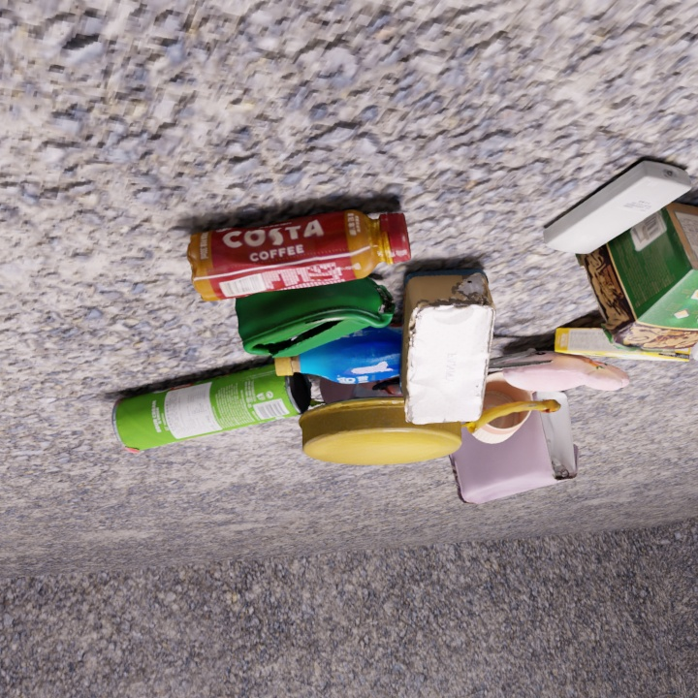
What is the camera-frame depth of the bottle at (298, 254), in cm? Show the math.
Opposite edges: (191, 268), (409, 236)
Physical span across the line of sight ≈ 17.9 cm
Span in the image = sqrt((409 - 191)^2 + (268 - 236)^2) = 220 px
Focal length ≈ 890 px
Depth = focal length * physical span / span in the image = 890 * 17.9 / 220 = 72.4 cm
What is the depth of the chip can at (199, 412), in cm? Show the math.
Opposite edges: (114, 428), (309, 383)
Physical span across the line of sight ≈ 24.1 cm
Span in the image = sqrt((309 - 114)^2 + (428 - 383)^2) = 200 px
Depth = focal length * physical span / span in the image = 890 * 24.1 / 200 = 107.2 cm
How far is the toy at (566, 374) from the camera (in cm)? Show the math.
Opposite edges: (502, 374), (628, 375)
Physical span across the line of sight ≈ 15.9 cm
Span in the image = sqrt((628 - 502)^2 + (375 - 374)^2) = 126 px
Depth = focal length * physical span / span in the image = 890 * 15.9 / 126 = 112.3 cm
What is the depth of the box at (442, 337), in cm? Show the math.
Opposite edges: (447, 270), (447, 422)
Physical span across the line of sight ≈ 15.5 cm
Span in the image = 422 - 270 = 152 px
Depth = focal length * physical span / span in the image = 890 * 15.5 / 152 = 90.8 cm
